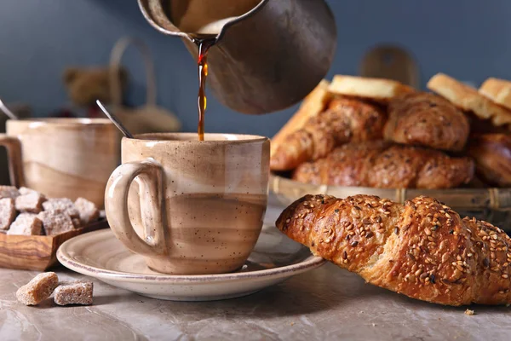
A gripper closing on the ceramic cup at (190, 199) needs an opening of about 0.09 metres.
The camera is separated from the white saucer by 0.49 metres.
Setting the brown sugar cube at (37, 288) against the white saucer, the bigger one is the white saucer.
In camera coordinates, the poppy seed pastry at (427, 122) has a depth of 0.72 metres.
